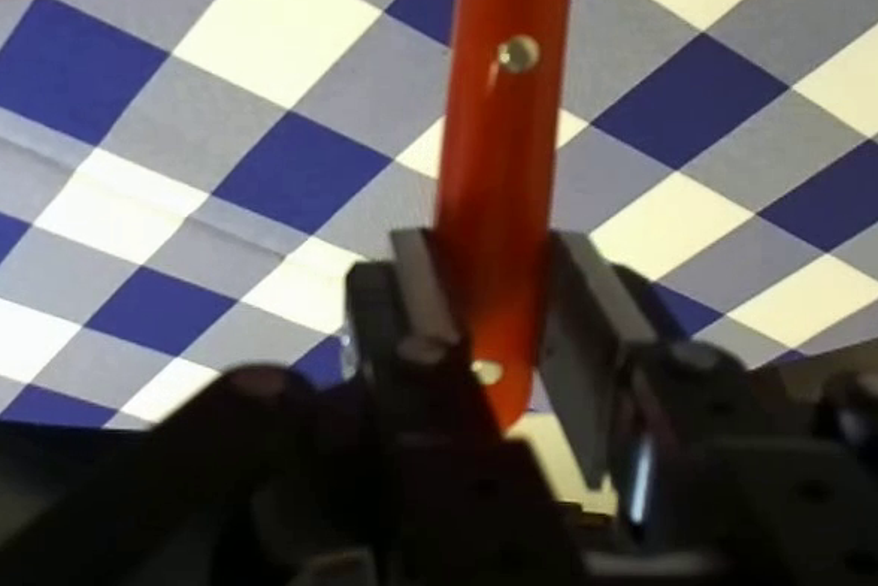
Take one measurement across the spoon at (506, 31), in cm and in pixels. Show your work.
Actual size ≈ 1.5 cm
Opposite edges: (454, 27), (565, 37)
Size in the image = √((565 − 454)² + (37 − 27)²) = 111 px
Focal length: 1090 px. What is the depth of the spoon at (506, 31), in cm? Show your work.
Distance from the camera = focal length × actual size ÷ size in the image = 1090 × 1.5 ÷ 111 = 14.7 cm
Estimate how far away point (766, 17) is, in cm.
30.4
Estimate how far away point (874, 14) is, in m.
0.304
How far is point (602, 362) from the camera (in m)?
0.136
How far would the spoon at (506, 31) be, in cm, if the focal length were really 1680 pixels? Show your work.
Distance from the camera = focal length × actual size ÷ size in the image = 1680 × 1.5 ÷ 111 = 22.7 cm
